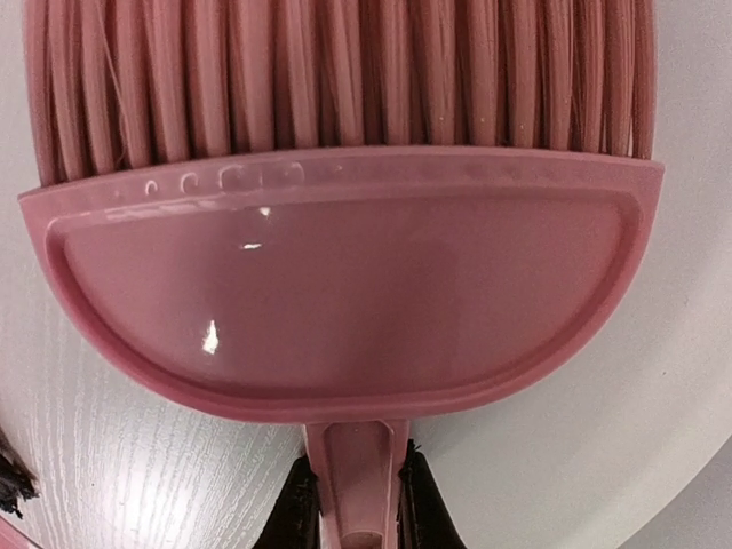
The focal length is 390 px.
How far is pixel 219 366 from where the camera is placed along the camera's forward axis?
2.76 inches

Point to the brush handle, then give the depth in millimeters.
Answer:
(352, 458), 82 millimeters

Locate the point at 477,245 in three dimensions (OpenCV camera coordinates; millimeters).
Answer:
(20, -5, 63)

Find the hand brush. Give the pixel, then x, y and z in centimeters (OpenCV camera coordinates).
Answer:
(343, 297), at (-0.2, 0.4, 6.6)

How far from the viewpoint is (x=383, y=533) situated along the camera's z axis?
9.4 cm

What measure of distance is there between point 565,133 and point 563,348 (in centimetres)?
4.1

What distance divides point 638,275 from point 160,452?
128 millimetres

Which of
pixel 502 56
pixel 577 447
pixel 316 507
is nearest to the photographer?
pixel 502 56

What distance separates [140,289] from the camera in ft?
0.21

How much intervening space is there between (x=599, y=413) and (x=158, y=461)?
0.410 feet

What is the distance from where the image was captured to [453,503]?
103mm

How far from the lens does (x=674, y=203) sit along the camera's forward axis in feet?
0.23

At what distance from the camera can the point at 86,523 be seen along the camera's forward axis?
10.3 centimetres

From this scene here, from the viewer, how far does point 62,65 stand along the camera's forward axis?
0.05m

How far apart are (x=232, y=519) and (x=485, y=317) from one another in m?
0.10

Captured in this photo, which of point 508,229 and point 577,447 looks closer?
point 508,229

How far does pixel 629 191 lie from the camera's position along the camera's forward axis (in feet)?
0.20

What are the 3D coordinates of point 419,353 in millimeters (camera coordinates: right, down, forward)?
(11, 14, 70)

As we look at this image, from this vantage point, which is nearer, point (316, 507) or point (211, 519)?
point (316, 507)
